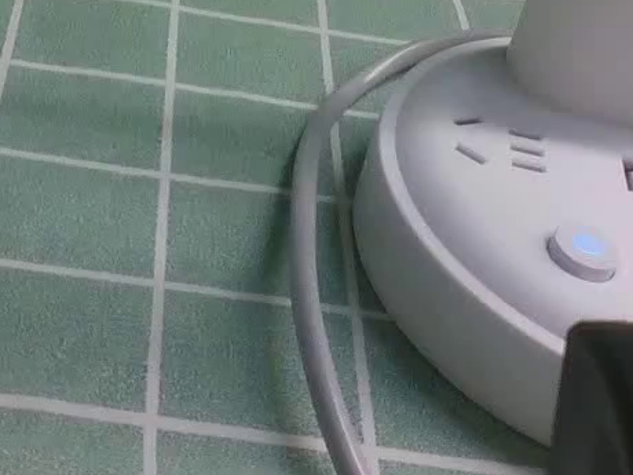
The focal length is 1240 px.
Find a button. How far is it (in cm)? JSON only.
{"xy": [582, 249], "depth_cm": 28.3}
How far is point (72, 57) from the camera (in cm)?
37.6
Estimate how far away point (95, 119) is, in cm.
35.5
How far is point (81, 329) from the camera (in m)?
0.29
